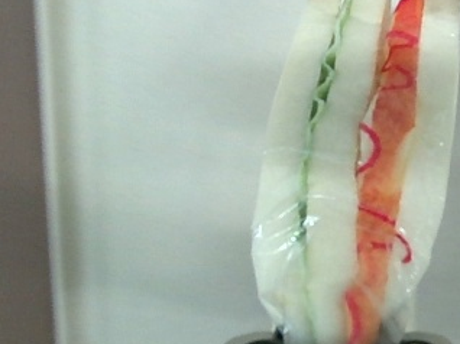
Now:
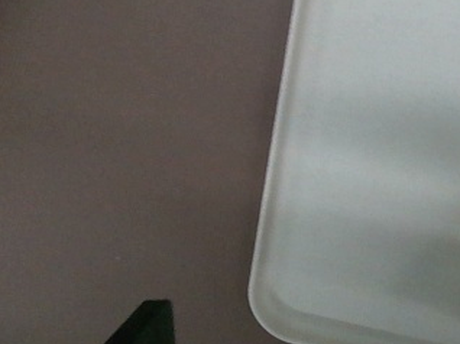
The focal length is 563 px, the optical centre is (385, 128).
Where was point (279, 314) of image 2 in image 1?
out of view
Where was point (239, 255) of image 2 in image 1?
[46, 316]
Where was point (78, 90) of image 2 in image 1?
out of view
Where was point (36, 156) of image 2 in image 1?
out of view
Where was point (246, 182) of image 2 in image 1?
[34, 218]
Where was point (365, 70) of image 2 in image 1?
[165, 41]
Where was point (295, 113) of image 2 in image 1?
[80, 114]
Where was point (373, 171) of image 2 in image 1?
[204, 180]
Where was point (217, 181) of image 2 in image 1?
out of view
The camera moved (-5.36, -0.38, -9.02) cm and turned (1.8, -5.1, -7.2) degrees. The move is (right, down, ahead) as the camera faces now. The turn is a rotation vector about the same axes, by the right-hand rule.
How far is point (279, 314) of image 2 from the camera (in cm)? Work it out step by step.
In image 1: out of view, so can't triangulate
Depth by eye ≈ 37.3 cm
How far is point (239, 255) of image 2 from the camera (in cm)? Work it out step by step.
In image 1: (46, 316)
Lens distortion: small
Corrected for the turn = (46, 316) rotated by (-1.8, 5.1, 7.2) degrees = (87, 287)
Disparity in x = 87 - 239 = -152 px
Pixels from centre = 87 - 385 = -298 px
Depth = (focal length × move right - pixels from centre × move ahead) / disparity = (563 × (-5.36) - (-298) × (-9.02)) / (-152) = (-3017.68 - 2687.96) / (-152) = -5705.64 / (-152) = 37.5 cm
